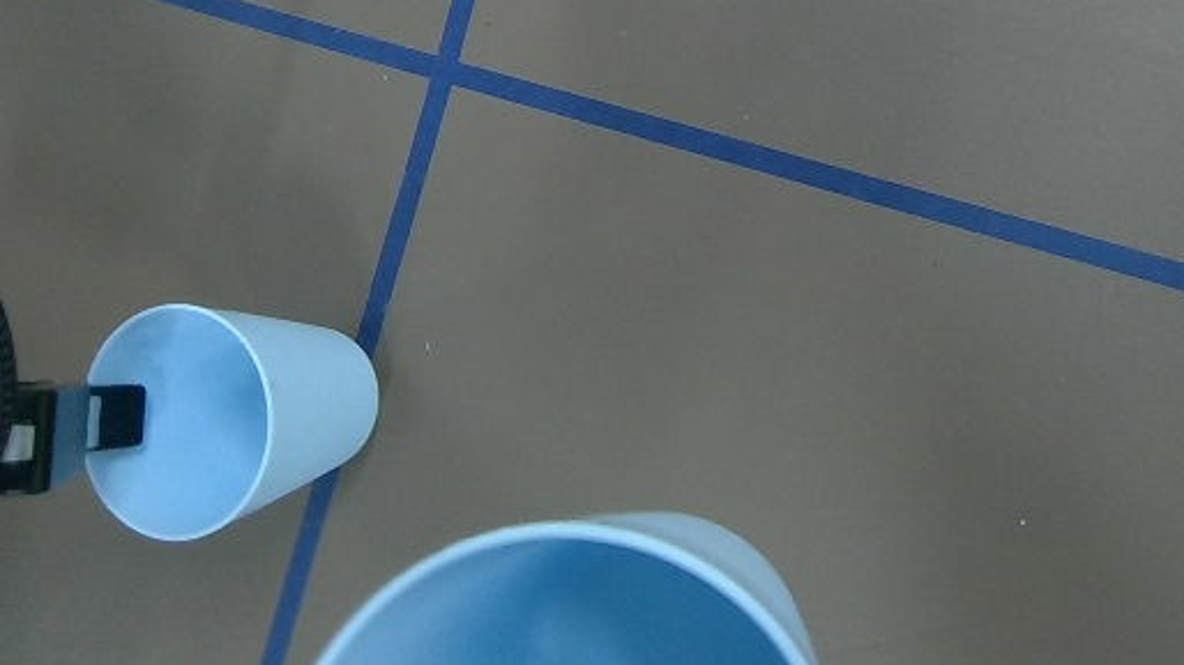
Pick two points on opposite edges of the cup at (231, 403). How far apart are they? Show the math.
Real size ≈ 7.7 cm
Endpoints: (228, 523), (234, 313)
Apparent size = √((234 − 228)² + (523 − 313)²) = 210 px
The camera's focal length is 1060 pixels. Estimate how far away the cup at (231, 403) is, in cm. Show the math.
Depth = focal length × real size / apparent size = 1060 × 7.7 / 210 = 38.9 cm
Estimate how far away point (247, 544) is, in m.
0.45
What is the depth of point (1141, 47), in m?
0.40
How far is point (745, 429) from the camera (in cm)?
41.8
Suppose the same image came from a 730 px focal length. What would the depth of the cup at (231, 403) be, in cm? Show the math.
Depth = focal length × real size / apparent size = 730 × 7.7 / 210 = 26.8 cm
